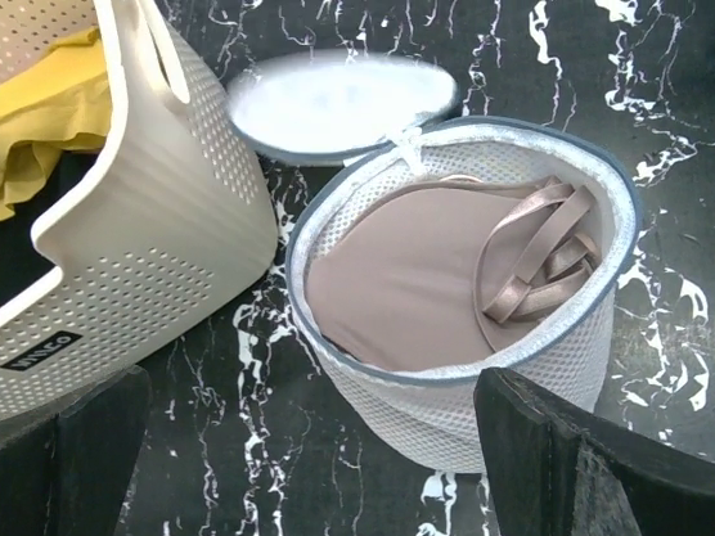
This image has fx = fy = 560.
What's the along-axis gap between the gripper tips and the basket at x=414, y=405?
2.1 inches.
Quick one: fingertip distance to the round lid at x=319, y=106?
10.2 inches.
Where does the laundry bag at x=380, y=97 sit, left or right, with respect to the gripper?
Right.
What is the lateral distance, with direction, from the gripper tips to the basket at x=414, y=405?
1.7 inches to the right.
I need the approach-axis distance from the fingertips to the laundry bag at x=380, y=97.
9.7 inches.
